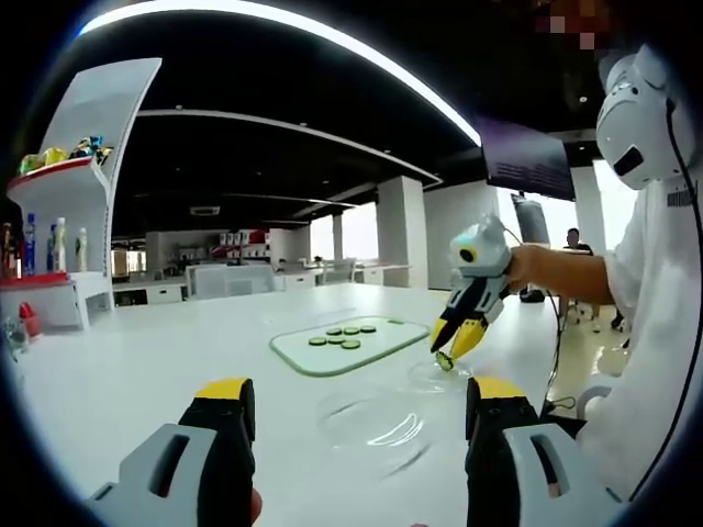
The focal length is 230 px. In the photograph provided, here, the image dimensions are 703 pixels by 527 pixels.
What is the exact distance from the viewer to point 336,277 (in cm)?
305.3

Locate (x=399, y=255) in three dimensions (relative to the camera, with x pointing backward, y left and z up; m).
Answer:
(-4.626, -0.816, 0.249)

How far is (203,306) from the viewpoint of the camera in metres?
0.751

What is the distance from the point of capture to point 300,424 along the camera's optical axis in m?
0.183

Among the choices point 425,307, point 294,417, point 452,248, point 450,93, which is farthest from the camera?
point 450,93

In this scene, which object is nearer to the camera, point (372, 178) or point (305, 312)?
point (305, 312)

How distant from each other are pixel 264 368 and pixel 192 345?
200mm

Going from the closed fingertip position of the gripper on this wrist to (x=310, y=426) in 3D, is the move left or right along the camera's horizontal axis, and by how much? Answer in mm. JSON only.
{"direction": "left", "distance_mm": 43}

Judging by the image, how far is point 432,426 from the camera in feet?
0.559

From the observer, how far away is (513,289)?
1.010 ft

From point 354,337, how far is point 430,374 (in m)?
0.188

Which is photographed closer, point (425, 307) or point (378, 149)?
point (425, 307)

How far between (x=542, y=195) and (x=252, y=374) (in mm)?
1211

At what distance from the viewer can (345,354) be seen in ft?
1.149

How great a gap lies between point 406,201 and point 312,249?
8.873 ft

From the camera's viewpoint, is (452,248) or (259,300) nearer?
(452,248)

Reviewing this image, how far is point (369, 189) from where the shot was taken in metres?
5.234

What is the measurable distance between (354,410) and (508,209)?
4.963 m

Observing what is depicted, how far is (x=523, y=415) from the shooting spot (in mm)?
57

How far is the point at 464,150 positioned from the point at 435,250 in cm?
250.2

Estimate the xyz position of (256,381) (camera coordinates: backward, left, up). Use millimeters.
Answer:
(-260, 135, -151)

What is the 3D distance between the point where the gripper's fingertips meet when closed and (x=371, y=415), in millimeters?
124

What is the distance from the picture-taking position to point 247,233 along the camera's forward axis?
5610 mm

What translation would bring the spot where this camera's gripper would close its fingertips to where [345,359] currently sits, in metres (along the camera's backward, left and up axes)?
(-0.203, 0.017, -0.086)

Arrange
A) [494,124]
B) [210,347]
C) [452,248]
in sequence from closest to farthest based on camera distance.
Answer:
[452,248]
[210,347]
[494,124]

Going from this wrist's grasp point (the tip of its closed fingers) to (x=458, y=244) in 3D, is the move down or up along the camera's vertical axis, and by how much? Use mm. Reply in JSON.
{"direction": "up", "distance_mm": 82}

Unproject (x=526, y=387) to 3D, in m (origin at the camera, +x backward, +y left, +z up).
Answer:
(-0.192, -0.197, -0.140)
